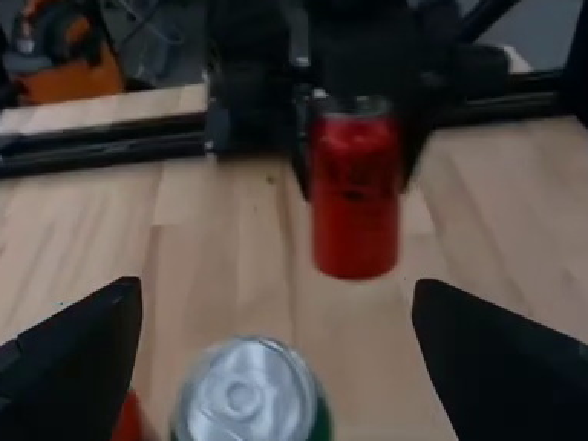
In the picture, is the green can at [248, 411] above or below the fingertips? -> below
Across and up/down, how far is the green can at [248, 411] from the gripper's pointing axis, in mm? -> left: 6 and down: 71
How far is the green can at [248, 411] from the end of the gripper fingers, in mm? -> 85
